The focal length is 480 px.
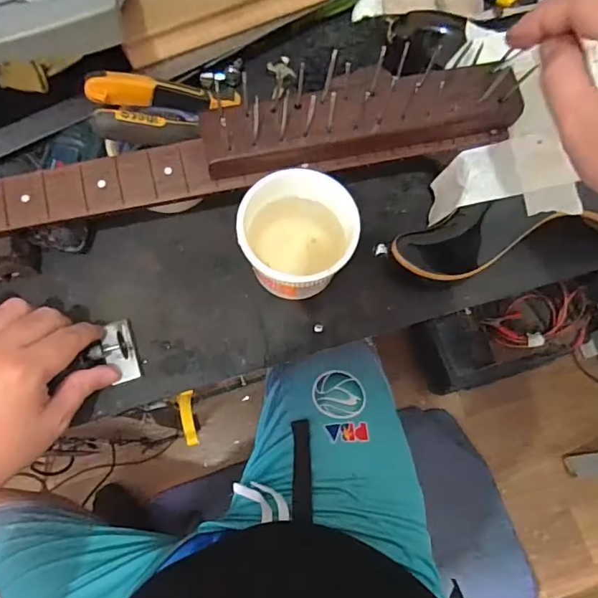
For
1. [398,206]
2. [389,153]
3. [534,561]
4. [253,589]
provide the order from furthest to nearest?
[534,561], [398,206], [389,153], [253,589]

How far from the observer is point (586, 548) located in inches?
42.40

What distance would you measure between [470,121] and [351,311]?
18.1 cm

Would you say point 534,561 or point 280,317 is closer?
point 280,317

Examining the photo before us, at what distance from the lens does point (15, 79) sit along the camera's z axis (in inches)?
18.49

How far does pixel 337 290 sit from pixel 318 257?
0.112ft

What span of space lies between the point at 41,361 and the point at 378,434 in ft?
1.244

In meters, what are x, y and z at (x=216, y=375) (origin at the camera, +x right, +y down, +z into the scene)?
(-0.075, 0.071, 0.424)

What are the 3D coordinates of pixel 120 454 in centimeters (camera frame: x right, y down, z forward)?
(-40.9, 35.8, 104.4)

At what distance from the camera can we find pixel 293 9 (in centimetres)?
49.1

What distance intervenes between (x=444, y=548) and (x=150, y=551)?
0.814 m

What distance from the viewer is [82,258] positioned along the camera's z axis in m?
0.441

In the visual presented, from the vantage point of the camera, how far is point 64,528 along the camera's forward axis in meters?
0.575

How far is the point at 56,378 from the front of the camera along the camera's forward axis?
35.1 centimetres

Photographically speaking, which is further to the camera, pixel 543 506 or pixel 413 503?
pixel 543 506

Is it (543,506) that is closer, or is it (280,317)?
(280,317)

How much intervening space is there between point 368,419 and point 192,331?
252mm

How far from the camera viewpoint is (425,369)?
113.9 centimetres

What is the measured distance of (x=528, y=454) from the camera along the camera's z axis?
1139 millimetres

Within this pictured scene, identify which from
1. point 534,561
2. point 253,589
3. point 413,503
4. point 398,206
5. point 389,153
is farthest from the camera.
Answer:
point 534,561

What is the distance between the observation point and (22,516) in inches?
23.37

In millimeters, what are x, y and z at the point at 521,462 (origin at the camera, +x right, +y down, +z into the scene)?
(531, 397, 1130)

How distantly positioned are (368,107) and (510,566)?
1115 mm
